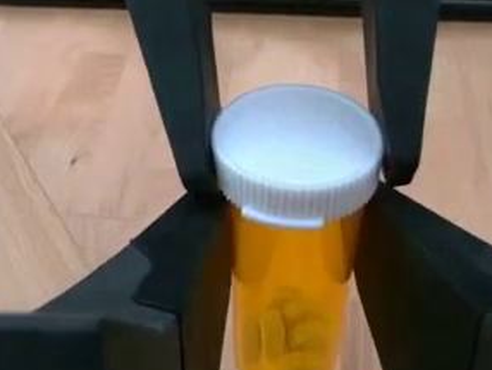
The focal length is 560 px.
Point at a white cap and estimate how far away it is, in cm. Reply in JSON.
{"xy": [296, 140], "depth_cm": 8.8}
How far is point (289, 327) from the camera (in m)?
0.100
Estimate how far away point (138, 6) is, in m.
0.093
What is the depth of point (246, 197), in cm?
8.4
